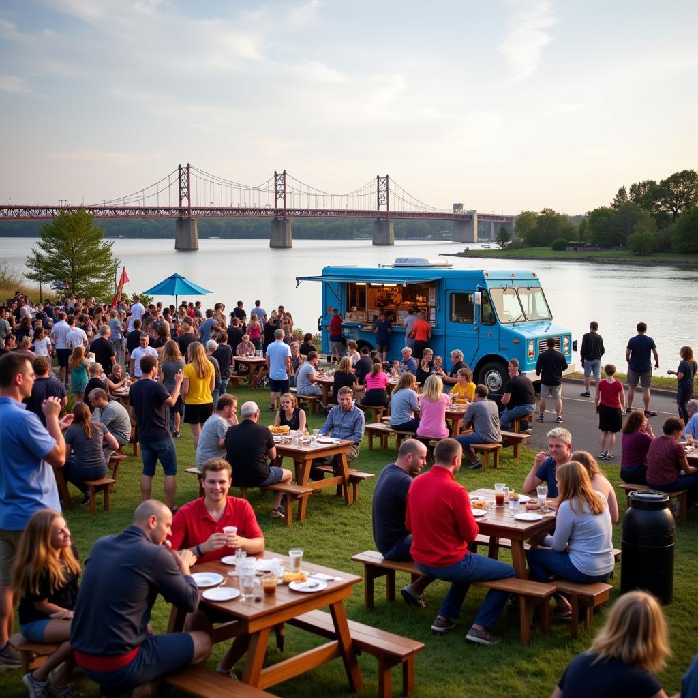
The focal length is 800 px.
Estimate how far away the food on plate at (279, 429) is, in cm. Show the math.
Endpoints: (269, 429), (290, 429)
Actual span ≈ 25.1 cm
Span in the image = 290 - 269 = 21 px
Distance = focal length × actual span / span in the image = 800 × 25.1 / 21 = 956.2 cm
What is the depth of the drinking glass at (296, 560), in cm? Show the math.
Endpoints: (296, 548), (294, 572)
Actual span ≈ 15.1 cm
Span in the image = √((296 - 294)² + (572 - 548)²) = 24 px
Distance = focal length × actual span / span in the image = 800 × 15.1 / 24 = 503.3 cm
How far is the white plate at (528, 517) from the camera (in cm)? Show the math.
Endpoints: (513, 517), (543, 517)
Actual span ≈ 23.6 cm
Span in the image = 543 - 513 = 30 px
Distance = focal length × actual span / span in the image = 800 × 23.6 / 30 = 629.3 cm
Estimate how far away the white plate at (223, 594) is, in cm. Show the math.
Endpoints: (202, 593), (240, 593)
Actual span ≈ 22.3 cm
Span in the image = 240 - 202 = 38 px
Distance = focal length × actual span / span in the image = 800 × 22.3 / 38 = 469.5 cm
